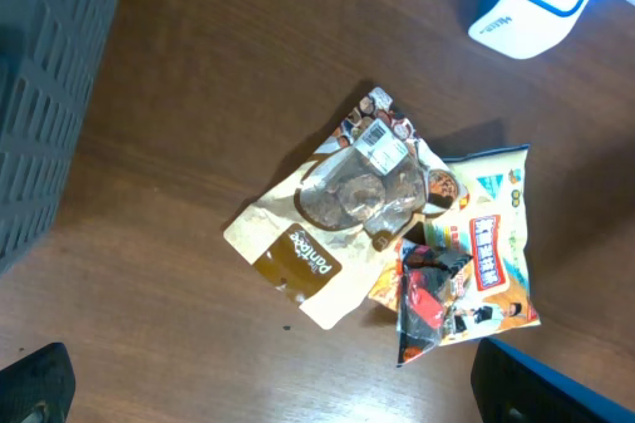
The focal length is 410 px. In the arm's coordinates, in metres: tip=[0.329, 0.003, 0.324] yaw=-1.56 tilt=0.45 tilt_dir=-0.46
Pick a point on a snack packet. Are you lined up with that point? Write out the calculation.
Snack packet: at (313, 235)
Spot straight below the gripper: (206, 231)
Gap right in the picture ≈ 0.106 m
Gap up in the picture ≈ -0.002 m
Picture right, in the arm's axes = (cos(yaw), sin(yaw)) = (cos(-1.56), sin(-1.56)) = (0.011, -1.000)
Picture up, in the arm's axes = (-sin(yaw), cos(yaw)) = (1.000, 0.011)
Move = gap right * picture right + gap up * picture up = 0.106 * (0.011, -1.000) + (-0.002) * (1.000, 0.011) = (-0.001, -0.106) m
Goal = tip + move = (0.329, 0.003) + (-0.001, -0.106) = (0.328, -0.103) m
Length of the move = sqrt((-0.001)^2 + (-0.106)^2) = 0.106 m
Lined up (within 0.02 m)? 0.106 >= 0.02, so no
